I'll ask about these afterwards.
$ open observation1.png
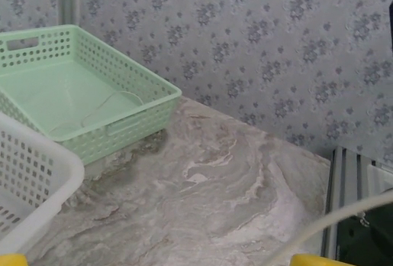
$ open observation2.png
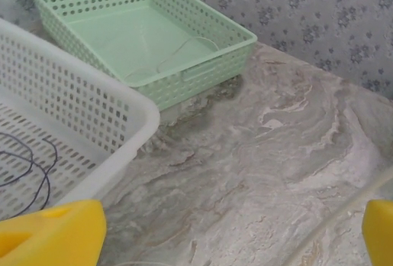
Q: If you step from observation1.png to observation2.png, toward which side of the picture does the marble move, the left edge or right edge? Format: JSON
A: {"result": "right edge"}
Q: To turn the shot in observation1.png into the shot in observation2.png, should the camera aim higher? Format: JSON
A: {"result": "no"}
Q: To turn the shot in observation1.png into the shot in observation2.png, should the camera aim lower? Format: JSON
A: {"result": "yes"}
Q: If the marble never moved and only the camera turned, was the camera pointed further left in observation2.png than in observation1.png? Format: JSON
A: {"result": "yes"}
